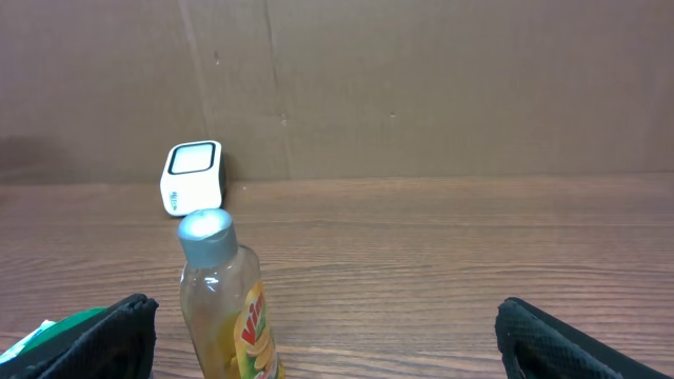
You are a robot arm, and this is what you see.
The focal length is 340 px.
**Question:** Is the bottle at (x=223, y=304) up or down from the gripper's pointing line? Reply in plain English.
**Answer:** In the gripper's frame, the vertical direction toward the bottle at (x=223, y=304) is down.

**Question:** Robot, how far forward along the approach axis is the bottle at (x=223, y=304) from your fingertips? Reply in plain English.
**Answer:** Measured along the approach axis, the fingertips are short of the bottle at (x=223, y=304) by 8.3 cm.

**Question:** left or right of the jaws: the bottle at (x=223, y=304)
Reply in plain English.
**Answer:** For alignment with the bottle at (x=223, y=304), the direction of travel is left.

